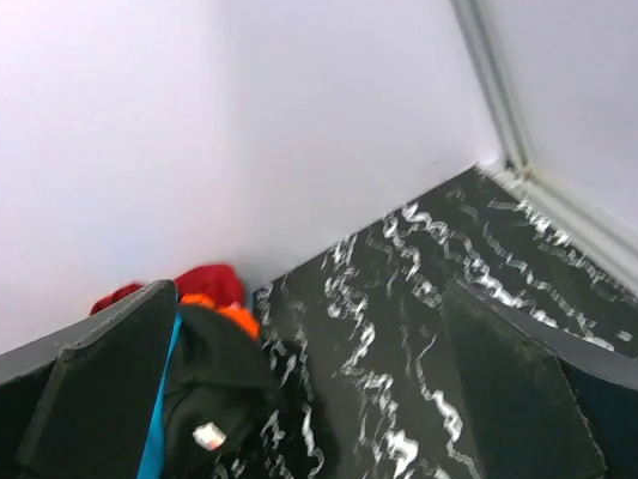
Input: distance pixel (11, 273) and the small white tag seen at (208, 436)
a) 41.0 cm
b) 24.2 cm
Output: a
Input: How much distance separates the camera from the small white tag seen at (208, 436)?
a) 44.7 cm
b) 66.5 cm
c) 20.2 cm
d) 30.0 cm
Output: a
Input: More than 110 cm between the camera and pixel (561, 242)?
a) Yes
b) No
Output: b
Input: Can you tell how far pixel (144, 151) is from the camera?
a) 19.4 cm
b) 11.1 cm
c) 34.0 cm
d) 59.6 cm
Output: d
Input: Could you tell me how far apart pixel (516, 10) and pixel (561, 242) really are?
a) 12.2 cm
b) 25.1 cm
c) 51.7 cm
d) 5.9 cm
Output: b
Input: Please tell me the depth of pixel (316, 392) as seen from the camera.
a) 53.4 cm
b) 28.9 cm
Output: a
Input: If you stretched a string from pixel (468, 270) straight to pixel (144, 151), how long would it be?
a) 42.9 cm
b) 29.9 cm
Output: a
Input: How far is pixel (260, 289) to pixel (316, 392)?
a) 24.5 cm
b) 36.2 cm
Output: a
